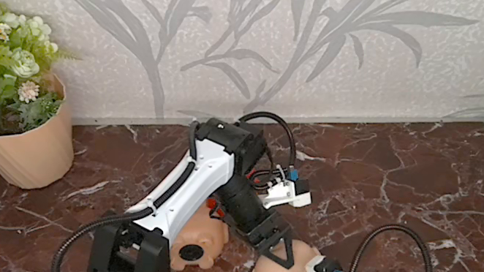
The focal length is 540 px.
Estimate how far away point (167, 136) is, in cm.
121.2
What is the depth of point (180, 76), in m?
1.180
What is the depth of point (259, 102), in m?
1.231
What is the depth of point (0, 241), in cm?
103.9
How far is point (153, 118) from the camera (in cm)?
126.9
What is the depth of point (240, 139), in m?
0.769
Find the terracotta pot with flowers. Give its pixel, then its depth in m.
(19, 117), 1.001 m
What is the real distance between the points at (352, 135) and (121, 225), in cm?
70.7
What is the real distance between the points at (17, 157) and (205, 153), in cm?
44.1
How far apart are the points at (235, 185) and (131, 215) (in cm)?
22.1
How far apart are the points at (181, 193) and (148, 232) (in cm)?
7.2
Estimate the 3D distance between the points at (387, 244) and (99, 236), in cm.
60.1
